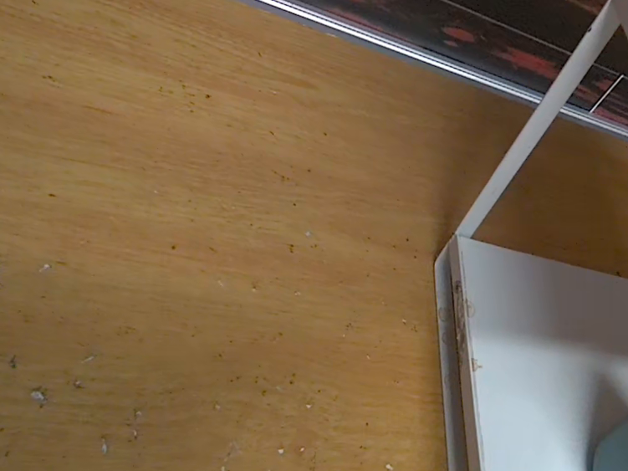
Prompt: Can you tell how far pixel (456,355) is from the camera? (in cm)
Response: Somewhere near 33.2 cm.

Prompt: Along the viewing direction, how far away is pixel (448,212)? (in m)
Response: Its depth is about 0.406 m.

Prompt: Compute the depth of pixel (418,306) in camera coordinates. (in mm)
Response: Approximately 352 mm.

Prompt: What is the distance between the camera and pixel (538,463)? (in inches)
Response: Roughly 10.5 in.

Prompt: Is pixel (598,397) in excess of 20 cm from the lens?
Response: yes

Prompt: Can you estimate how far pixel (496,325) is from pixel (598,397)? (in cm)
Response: About 7.4 cm, straight-line.

